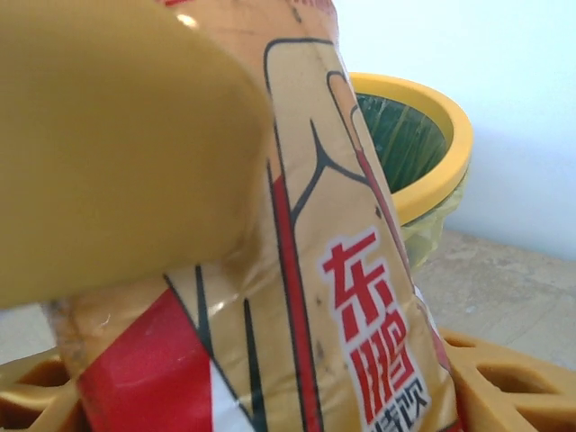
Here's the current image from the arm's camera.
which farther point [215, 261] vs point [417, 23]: Point [417, 23]
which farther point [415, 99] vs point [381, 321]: Point [415, 99]
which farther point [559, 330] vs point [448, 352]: Point [559, 330]
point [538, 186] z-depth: 19.9 in
